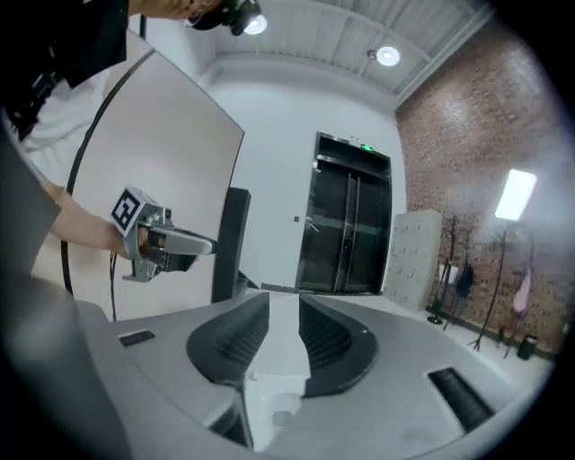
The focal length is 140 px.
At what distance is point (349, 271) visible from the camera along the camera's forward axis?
8.414 ft

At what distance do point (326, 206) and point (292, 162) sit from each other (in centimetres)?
106.6

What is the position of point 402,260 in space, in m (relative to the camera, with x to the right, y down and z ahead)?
(2.311, 0.615, 2.086)

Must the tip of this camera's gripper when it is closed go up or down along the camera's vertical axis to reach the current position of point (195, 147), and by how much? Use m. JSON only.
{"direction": "up", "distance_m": 0.530}

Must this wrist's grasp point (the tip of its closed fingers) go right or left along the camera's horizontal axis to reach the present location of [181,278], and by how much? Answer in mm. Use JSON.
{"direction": "left", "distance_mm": 613}

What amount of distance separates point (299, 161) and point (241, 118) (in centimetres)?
161.5

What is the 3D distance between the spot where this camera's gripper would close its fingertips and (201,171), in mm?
899

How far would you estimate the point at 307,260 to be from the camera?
2.496m

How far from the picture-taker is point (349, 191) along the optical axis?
260.0 centimetres

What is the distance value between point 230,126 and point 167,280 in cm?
112.1

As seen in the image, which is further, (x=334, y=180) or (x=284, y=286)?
(x=334, y=180)

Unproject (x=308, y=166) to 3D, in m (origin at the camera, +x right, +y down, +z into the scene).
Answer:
(0.486, -1.174, 2.436)

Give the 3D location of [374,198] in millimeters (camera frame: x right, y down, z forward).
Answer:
(2023, -670, 2655)

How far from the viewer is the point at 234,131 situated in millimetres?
888

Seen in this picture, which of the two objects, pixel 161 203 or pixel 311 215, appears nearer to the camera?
pixel 161 203

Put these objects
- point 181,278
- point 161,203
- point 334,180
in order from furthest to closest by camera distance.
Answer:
point 334,180 > point 181,278 > point 161,203

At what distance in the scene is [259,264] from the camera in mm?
2326

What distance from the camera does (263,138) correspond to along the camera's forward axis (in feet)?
7.839

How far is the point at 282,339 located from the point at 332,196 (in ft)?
8.067

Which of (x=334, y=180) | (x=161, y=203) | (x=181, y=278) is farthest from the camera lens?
(x=334, y=180)

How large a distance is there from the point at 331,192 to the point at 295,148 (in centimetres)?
111.8

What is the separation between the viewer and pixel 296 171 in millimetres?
2419

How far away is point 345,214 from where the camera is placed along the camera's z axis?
8.469 ft

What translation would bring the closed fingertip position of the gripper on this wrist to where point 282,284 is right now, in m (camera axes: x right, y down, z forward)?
(-0.003, 0.957, 2.235)

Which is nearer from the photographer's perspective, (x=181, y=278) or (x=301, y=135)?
(x=181, y=278)

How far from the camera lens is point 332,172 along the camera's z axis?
2.577m

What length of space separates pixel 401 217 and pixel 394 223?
7.47 inches
